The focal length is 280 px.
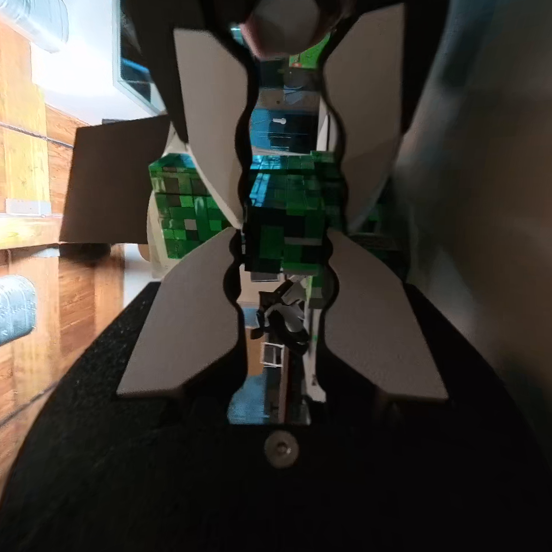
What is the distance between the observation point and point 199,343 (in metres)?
0.07

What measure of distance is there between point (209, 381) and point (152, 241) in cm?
55.8

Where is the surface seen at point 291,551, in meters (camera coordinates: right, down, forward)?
(0.002, 0.037, 0.043)

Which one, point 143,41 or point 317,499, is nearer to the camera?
point 317,499

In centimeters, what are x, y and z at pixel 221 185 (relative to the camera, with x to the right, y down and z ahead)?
(-2.4, -4.2, 12.7)

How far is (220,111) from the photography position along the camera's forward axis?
106mm

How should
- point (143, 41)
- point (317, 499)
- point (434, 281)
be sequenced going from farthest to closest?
point (434, 281) → point (143, 41) → point (317, 499)

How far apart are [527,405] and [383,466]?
5.2cm

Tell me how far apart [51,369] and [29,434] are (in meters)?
3.85

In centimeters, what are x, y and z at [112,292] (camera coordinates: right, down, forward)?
(-232.3, 20.5, 413.8)

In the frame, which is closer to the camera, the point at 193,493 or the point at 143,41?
the point at 193,493

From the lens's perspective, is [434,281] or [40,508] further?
[434,281]

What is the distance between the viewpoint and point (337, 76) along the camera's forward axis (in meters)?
0.09

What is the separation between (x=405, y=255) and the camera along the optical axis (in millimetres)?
149

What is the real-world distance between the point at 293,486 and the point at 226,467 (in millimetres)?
11

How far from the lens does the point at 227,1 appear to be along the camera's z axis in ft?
0.28

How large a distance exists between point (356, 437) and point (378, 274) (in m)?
0.06

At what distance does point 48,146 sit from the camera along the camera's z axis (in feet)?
10.04

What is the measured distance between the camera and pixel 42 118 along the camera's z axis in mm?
2591

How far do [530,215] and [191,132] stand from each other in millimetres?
118

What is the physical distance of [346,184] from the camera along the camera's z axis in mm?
120

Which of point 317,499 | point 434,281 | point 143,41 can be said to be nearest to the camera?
point 317,499

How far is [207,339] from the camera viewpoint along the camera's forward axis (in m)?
0.08
